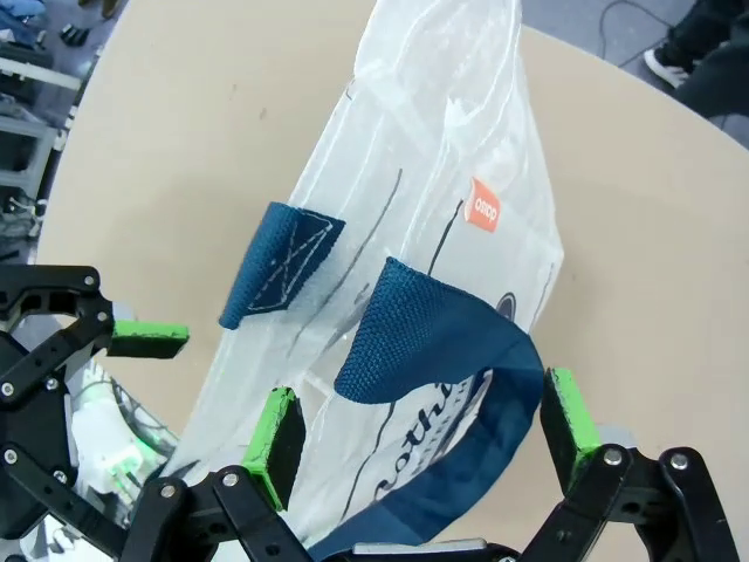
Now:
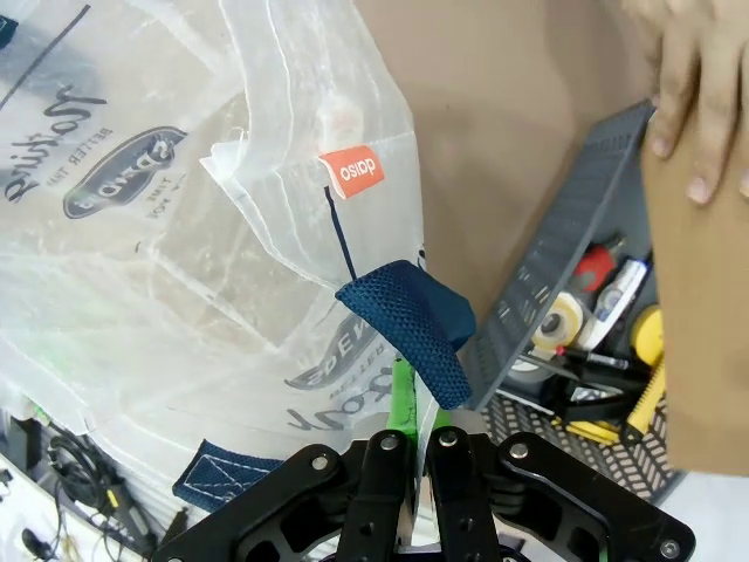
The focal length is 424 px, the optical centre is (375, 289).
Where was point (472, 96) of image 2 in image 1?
[582, 272]
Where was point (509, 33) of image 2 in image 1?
[618, 204]
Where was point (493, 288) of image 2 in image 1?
hidden
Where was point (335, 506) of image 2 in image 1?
on the gripper
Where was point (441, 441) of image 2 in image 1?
on the gripper
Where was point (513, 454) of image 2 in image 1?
on the gripper
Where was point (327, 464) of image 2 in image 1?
on the gripper
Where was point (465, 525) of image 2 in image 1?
on the gripper
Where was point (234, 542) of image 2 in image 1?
on the gripper
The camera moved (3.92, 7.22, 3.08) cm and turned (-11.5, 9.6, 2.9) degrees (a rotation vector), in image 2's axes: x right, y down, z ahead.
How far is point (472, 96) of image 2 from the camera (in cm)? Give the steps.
Same point in image 1: (582, 272)
Lens distortion: too large to triangulate
Depth by eye ≈ 34.1 cm
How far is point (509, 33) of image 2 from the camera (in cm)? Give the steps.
Same point in image 1: (618, 204)
Lens distortion: too large to triangulate
Depth by eye ≈ 32.2 cm
